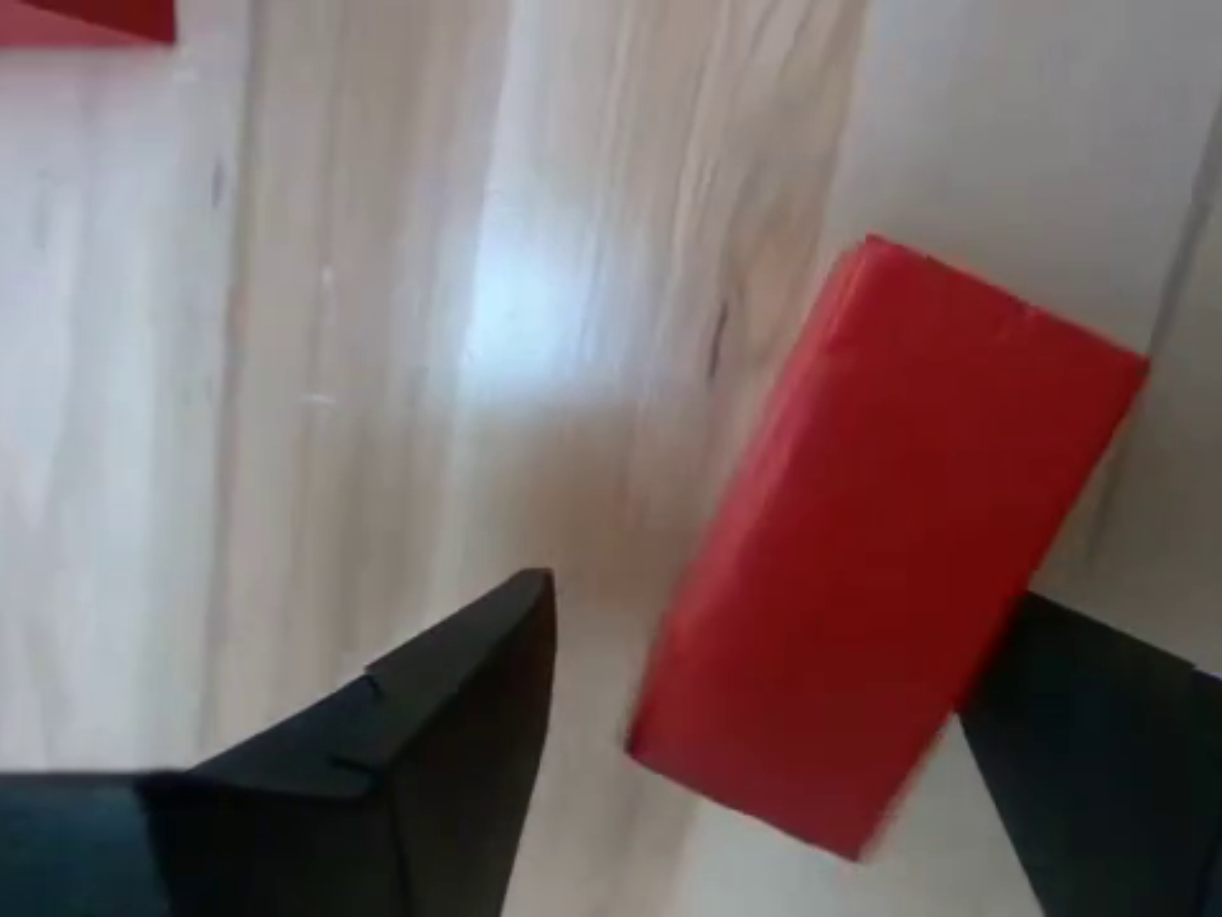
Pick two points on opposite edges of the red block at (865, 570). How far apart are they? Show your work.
Actual size ~ 6.0 cm
Edges: (745, 811), (1003, 294)
Size in the image = sqrt((1003 - 745)**2 + (811 - 294)**2) = 578 px
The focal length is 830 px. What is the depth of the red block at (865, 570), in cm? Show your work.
Distance from the camera = focal length * actual size / size in the image = 830 * 6.0 / 578 = 8.6 cm
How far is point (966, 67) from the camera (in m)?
0.100
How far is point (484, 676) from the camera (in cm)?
7.7
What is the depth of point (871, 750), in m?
0.087
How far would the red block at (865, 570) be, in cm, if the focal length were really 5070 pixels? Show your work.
Distance from the camera = focal length * actual size / size in the image = 5070 * 6.0 / 578 = 52.6 cm
